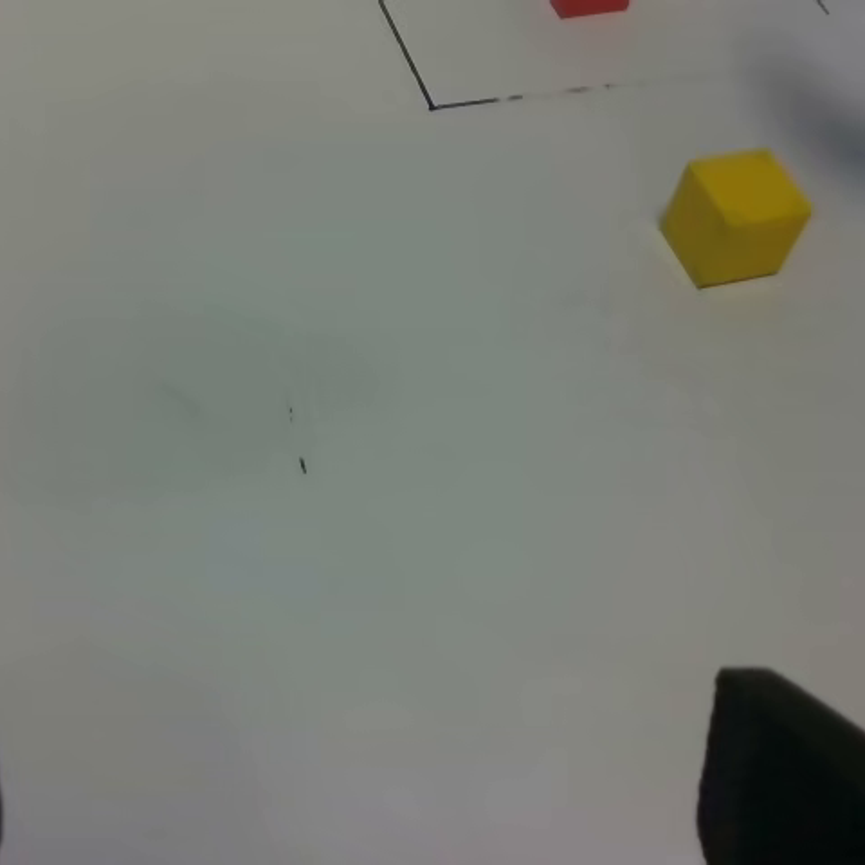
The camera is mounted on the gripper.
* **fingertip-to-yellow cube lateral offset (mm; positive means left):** -162
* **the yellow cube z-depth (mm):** 444
